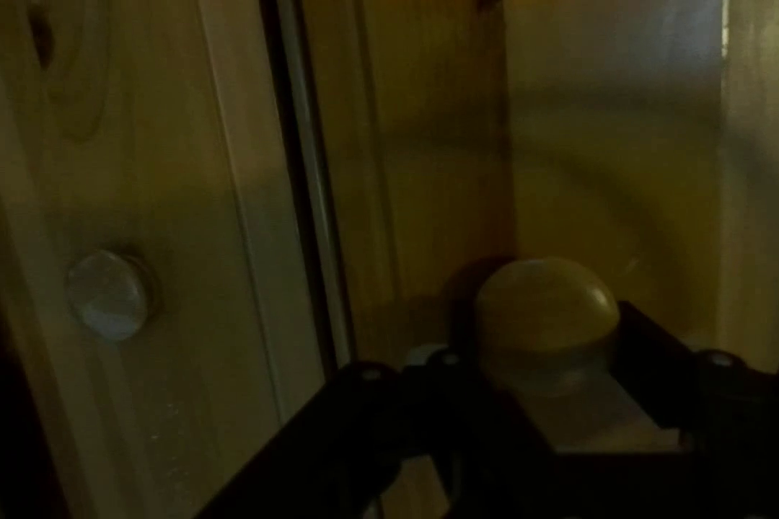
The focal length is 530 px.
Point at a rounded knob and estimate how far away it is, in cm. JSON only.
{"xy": [108, 280], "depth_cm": 24.3}
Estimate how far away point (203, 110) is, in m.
0.228
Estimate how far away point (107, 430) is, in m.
0.292
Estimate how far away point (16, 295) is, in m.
0.284
